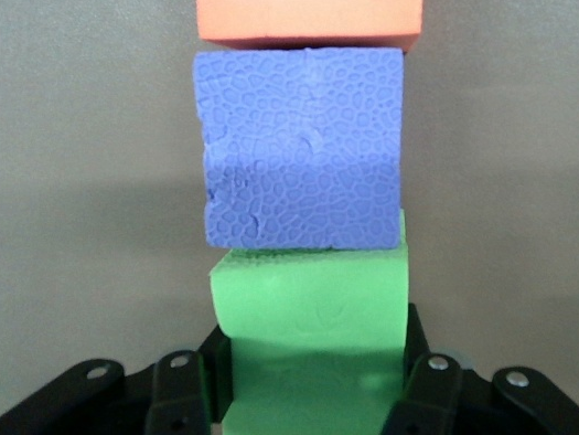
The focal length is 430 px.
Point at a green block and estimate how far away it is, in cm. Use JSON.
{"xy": [314, 319], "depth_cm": 12.7}
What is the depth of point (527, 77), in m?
0.168
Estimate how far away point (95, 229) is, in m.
0.193
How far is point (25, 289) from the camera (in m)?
0.202
